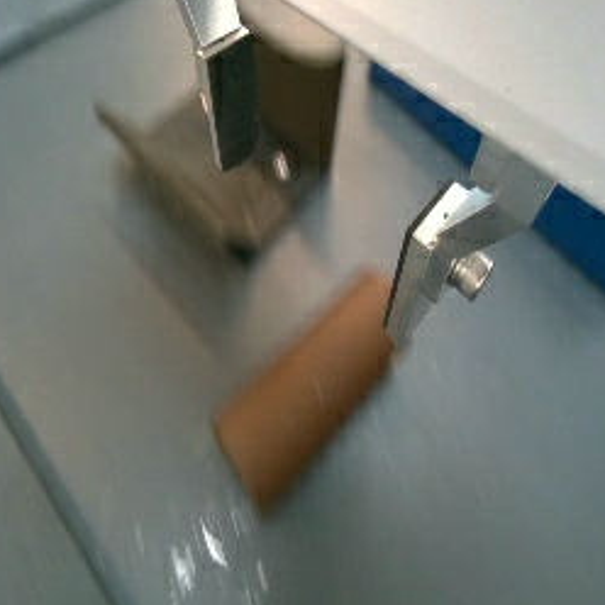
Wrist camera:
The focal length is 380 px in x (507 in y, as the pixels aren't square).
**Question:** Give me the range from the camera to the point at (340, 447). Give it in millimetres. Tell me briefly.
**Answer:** Around 200 millimeters.

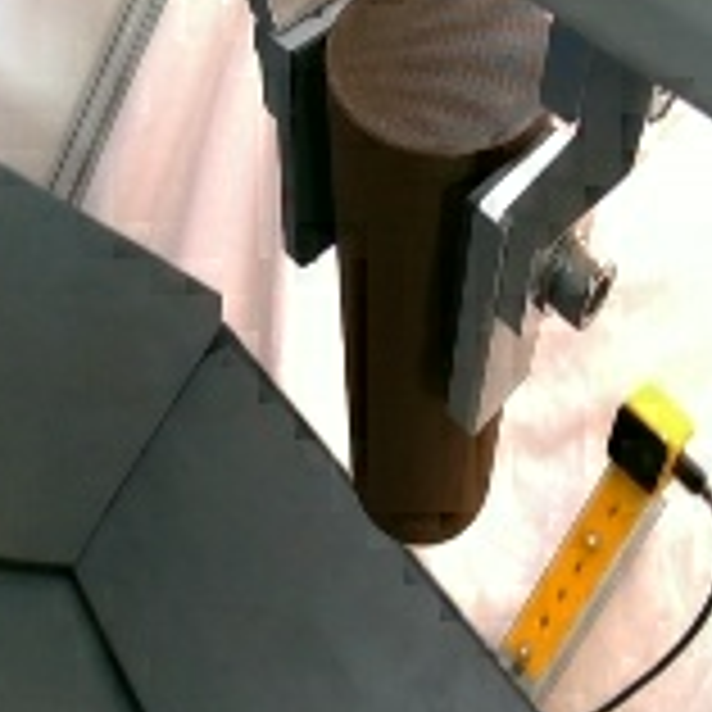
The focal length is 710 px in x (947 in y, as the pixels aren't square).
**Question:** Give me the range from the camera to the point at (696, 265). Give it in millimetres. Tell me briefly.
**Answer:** Around 580 millimeters.

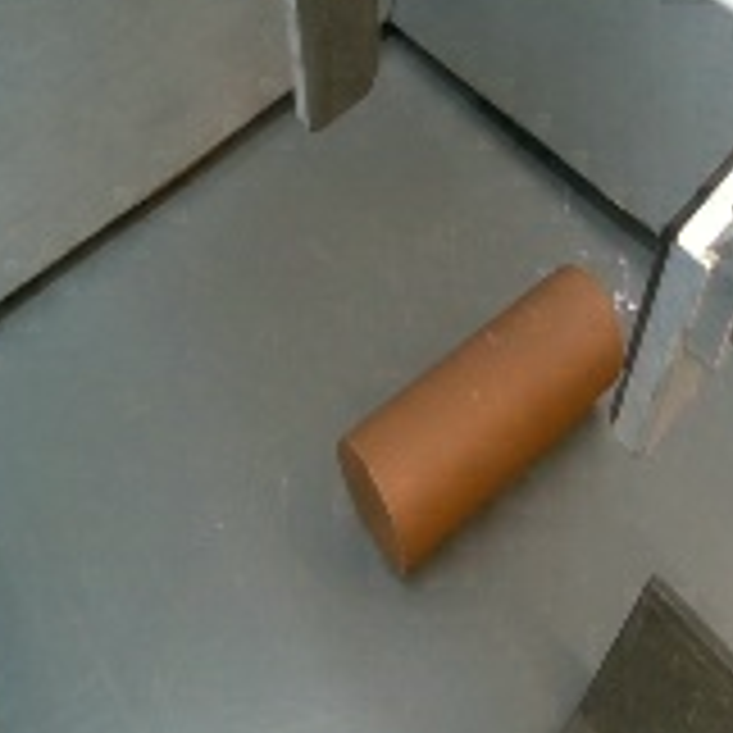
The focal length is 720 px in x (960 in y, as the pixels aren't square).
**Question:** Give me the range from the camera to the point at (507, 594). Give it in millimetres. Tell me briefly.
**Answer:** Around 242 millimeters.

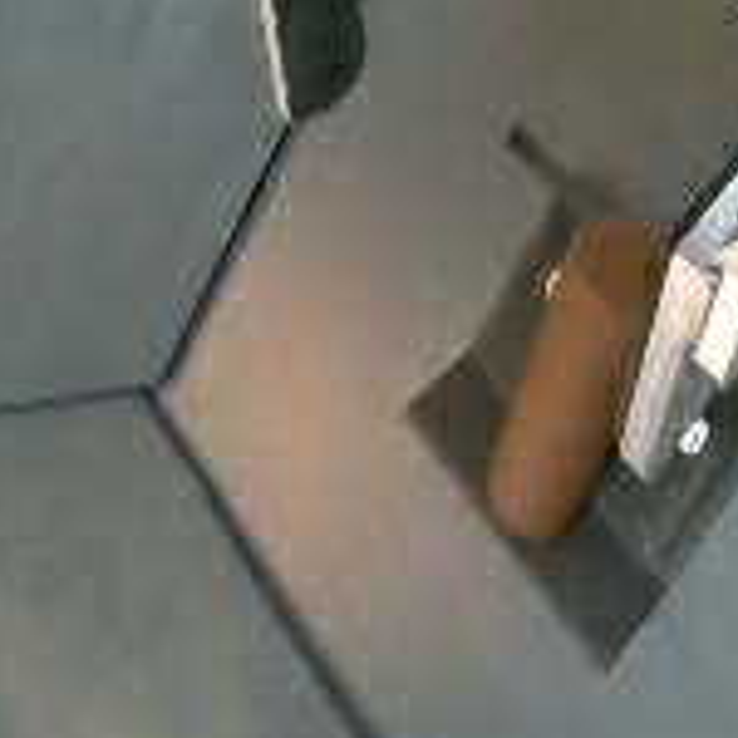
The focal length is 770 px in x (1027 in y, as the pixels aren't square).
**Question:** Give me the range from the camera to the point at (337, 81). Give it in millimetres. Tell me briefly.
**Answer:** Around 166 millimeters.

